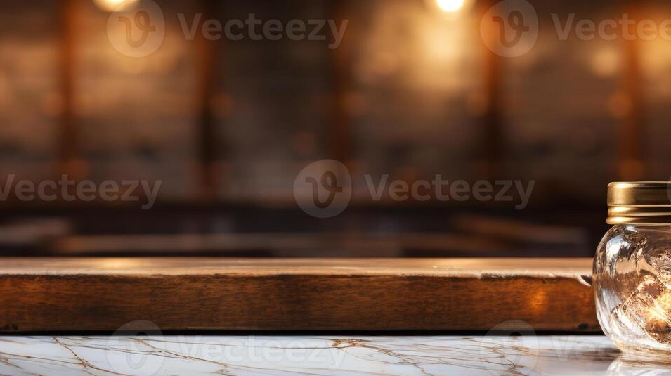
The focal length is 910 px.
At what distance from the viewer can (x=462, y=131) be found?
213 inches

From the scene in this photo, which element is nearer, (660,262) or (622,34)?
(660,262)

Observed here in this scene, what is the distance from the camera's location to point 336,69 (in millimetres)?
5376

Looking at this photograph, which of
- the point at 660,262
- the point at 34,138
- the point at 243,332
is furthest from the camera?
the point at 34,138

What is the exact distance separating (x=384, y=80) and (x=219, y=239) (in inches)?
53.0

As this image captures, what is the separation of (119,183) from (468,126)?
2.07 meters

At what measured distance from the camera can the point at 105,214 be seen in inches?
209

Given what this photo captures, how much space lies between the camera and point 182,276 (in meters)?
1.22

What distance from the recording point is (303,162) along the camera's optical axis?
212 inches

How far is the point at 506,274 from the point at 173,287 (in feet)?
1.48

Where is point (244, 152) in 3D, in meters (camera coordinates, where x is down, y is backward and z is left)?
(-0.21, -5.36, 0.54)

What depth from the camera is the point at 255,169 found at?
17.6 ft

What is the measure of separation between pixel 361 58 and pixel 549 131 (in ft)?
3.89

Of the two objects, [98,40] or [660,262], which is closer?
[660,262]

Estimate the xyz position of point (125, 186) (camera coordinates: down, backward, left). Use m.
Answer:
(-0.01, -5.28, 1.23)

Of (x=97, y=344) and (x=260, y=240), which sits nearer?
(x=97, y=344)

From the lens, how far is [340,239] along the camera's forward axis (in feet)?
17.9

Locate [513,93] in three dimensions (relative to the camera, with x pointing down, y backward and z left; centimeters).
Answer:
(-55, -542, -103)

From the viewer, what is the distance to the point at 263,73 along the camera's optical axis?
537cm

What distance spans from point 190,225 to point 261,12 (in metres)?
1.32

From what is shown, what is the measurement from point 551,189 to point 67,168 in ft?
9.32

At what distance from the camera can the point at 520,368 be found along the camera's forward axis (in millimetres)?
983

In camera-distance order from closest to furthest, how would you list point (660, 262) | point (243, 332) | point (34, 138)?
point (660, 262) < point (243, 332) < point (34, 138)
